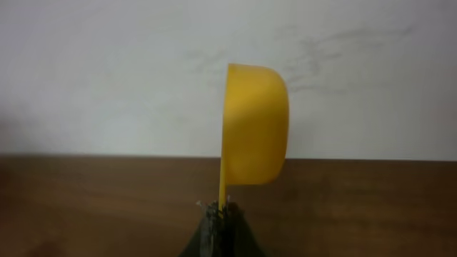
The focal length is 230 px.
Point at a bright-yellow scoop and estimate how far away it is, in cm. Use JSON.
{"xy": [255, 106], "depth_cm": 10.2}
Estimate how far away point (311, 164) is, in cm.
36.2
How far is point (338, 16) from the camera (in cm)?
23.6
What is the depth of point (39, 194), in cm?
57.7
